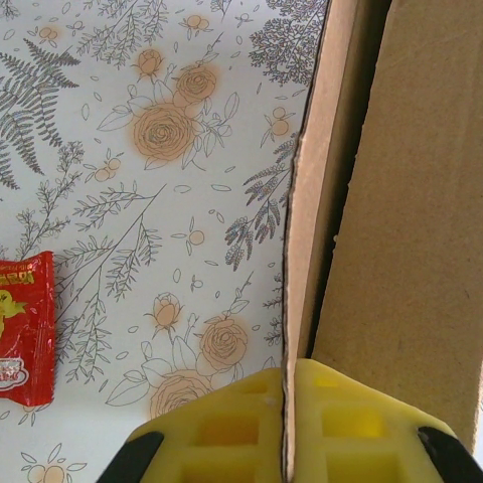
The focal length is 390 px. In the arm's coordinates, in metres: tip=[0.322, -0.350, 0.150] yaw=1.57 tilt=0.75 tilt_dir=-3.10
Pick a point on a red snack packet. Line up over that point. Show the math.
Red snack packet: pixel (5, 297)
Where the gripper would land: (298, 371)
Offset right in the picture ~ -0.168 m
Offset up in the picture ~ 0.042 m
Picture right, in the arm's axes = (cos(yaw), sin(yaw)) = (cos(1.57), sin(1.57)) = (0.001, 1.000)
Picture up, in the arm's axes = (-sin(yaw), cos(yaw)) = (-1.000, 0.001)
Move = offset right * picture right + offset up * picture up = -0.168 * (0.001, 1.000) + 0.042 * (-1.000, 0.001) = (-0.042, -0.168) m
Goal = tip + move = (0.322, -0.350) + (-0.042, -0.168) = (0.280, -0.518) m
Distance to move = sqrt((-0.042)**2 + (-0.168)**2) = 0.173 m
Lined up before moving (within 0.02 m)? 0.173 >= 0.02, so no
